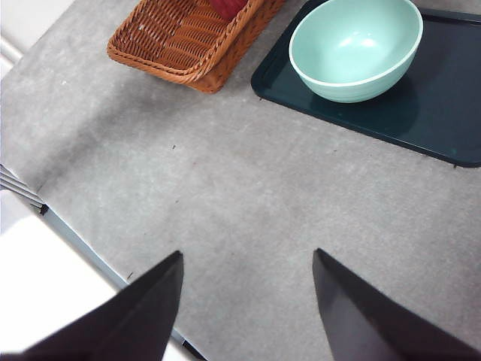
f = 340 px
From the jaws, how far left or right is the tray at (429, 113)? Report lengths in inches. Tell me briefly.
Best guess: 6.7 inches to the right.
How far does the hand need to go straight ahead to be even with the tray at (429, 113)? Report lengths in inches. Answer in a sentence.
That'd be 8.4 inches.
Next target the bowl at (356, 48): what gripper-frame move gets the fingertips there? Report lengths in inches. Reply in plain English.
Looks like 4.7 inches to the right, 2.8 inches up and 11.5 inches forward.
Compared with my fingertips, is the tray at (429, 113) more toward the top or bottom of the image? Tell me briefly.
The tray at (429, 113) is nearer the top of the image than the fingertips.
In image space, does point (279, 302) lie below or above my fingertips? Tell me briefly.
Point (279, 302) appears below the fingertips in the picture.
